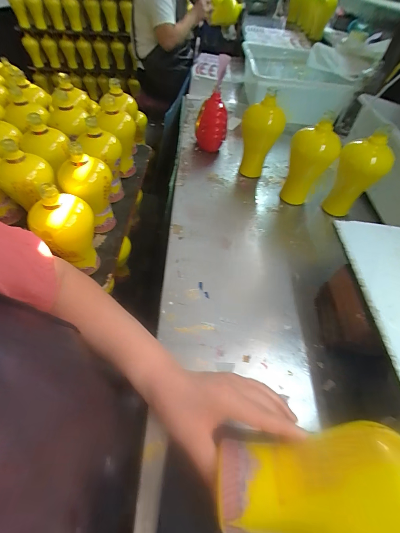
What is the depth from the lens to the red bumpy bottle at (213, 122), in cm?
79.8
